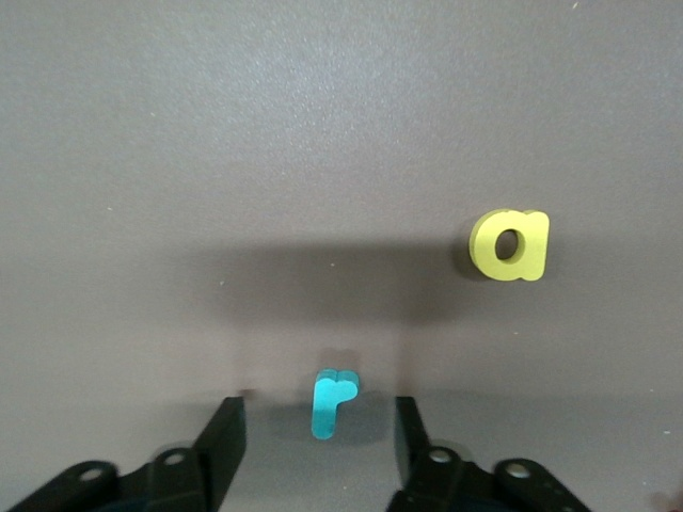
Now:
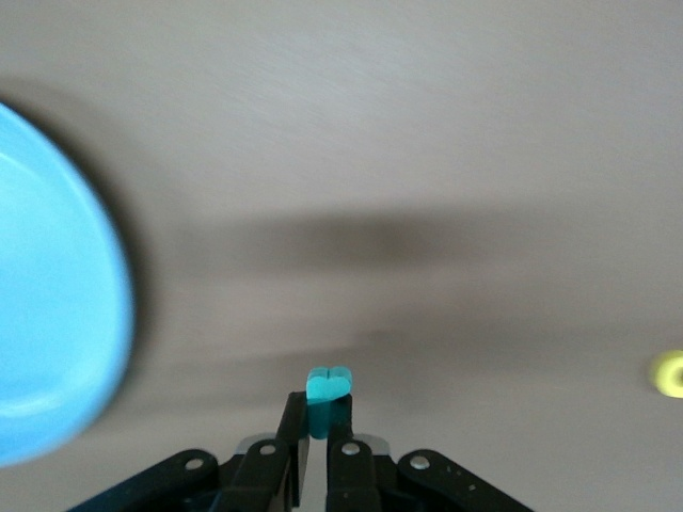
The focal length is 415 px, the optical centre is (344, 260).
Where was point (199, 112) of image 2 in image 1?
out of view
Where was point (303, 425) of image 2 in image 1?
on the gripper
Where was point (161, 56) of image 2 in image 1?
out of view
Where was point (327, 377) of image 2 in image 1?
moved
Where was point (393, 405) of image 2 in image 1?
[86, 283]
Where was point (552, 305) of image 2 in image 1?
[309, 128]
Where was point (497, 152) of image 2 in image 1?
out of view
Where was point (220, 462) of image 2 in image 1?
on the gripper
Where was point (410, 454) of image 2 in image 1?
on the gripper
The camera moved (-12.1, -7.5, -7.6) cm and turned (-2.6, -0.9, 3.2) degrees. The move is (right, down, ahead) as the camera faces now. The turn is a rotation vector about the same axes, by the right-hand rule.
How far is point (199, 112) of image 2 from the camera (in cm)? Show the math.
Match in image 1: out of view, so can't triangulate
Depth by eye ≈ 19.6 cm
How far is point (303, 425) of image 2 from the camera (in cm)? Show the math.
Match in image 1: it moves with the camera, so can't triangulate
Depth by eye ≈ 13.9 cm
